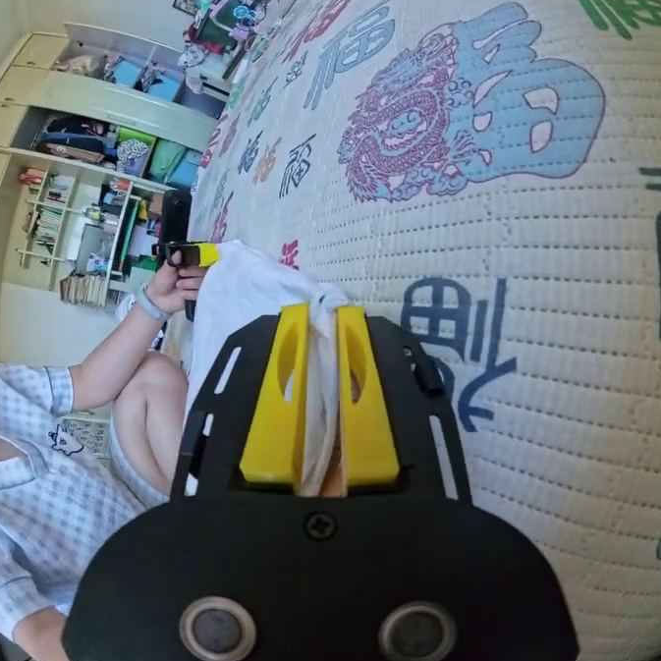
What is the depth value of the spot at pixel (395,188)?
It's 15.9 centimeters away.

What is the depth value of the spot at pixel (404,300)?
It's 15.0 centimeters away.

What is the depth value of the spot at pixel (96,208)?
It's 200.4 centimeters away.

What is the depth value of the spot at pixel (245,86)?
It's 67.6 centimeters away.

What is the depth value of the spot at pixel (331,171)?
It's 21.2 centimeters away.

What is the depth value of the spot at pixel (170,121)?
It's 186.6 centimeters away.

